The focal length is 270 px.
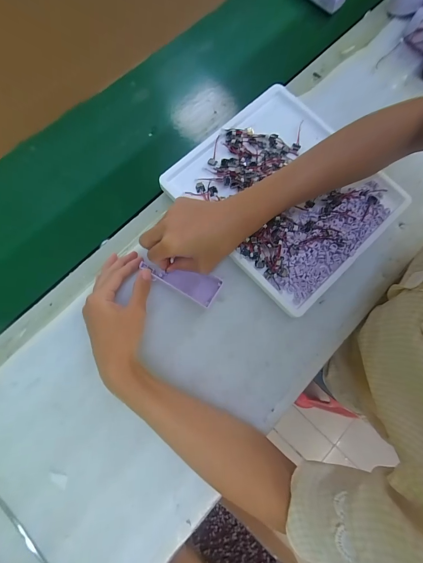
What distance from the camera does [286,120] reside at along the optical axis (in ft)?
1.332

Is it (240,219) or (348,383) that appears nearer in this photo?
(240,219)

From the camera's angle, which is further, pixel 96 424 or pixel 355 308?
pixel 355 308

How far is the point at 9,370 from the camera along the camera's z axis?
0.334 m

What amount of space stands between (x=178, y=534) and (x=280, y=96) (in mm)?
608

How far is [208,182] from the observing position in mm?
379

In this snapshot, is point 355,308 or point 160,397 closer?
point 160,397

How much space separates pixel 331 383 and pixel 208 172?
1.357ft

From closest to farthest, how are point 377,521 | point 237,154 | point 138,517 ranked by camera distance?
1. point 377,521
2. point 138,517
3. point 237,154

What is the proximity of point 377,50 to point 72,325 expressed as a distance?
2.160 feet

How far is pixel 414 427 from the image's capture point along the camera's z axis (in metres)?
0.223

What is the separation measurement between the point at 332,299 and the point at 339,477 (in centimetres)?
20.2

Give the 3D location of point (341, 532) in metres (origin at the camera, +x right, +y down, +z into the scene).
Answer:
(0.107, 0.206, 0.218)

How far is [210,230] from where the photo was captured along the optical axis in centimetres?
28.5

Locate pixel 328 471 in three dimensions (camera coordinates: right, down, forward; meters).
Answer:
(0.121, 0.195, 0.273)

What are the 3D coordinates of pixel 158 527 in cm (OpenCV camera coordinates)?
(-6.1, 28.2, 30.3)

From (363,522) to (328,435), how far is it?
95.9 centimetres

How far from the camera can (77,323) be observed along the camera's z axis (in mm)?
349

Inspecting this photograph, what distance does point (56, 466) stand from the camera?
311 millimetres

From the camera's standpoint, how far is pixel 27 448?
31.3cm

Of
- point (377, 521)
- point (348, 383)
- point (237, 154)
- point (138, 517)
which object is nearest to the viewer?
point (377, 521)

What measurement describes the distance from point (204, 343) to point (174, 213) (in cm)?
17.2

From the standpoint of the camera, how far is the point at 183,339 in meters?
0.352
